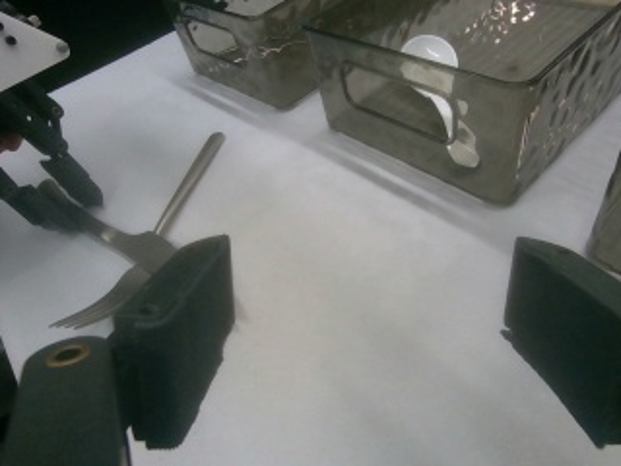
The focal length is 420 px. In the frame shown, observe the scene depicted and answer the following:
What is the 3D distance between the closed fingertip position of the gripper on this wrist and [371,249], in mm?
122

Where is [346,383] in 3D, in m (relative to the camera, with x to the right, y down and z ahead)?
(0.016, 0.067, 0.187)

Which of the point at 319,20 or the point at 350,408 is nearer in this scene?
the point at 350,408

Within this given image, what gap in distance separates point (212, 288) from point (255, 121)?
280mm

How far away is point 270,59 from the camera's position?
12.32 inches

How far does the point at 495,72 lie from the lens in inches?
12.32

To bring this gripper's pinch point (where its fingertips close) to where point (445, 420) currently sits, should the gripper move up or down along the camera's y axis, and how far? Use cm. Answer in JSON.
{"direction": "down", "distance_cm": 6.8}

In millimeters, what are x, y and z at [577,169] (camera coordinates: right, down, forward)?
(155, -37, 236)

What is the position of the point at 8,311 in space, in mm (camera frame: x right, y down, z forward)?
(-186, 49, 267)

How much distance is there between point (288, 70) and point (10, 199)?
205 mm

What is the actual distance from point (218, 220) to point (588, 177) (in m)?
0.223

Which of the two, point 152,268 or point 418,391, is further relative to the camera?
point 152,268

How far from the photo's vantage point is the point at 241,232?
0.867 ft

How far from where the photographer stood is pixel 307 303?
21.9 cm

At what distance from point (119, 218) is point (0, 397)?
0.198 meters

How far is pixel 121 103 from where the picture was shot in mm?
417

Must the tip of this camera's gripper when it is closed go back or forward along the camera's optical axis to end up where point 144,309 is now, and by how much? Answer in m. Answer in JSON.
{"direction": "back", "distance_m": 0.042}

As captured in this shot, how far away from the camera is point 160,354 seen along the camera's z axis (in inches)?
2.61

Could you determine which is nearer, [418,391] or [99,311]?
[418,391]

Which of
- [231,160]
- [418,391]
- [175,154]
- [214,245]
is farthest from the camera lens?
[175,154]

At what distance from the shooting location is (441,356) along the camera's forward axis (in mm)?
185

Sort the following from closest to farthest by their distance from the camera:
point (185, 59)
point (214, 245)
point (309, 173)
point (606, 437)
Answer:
point (606, 437)
point (214, 245)
point (309, 173)
point (185, 59)

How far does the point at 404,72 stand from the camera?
217 mm

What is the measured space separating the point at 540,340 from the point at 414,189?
0.177m

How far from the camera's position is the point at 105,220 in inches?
11.95

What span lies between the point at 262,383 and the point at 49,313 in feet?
0.489

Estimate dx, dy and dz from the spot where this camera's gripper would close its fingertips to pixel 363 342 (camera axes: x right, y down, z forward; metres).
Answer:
(0.011, 0.043, 0.086)
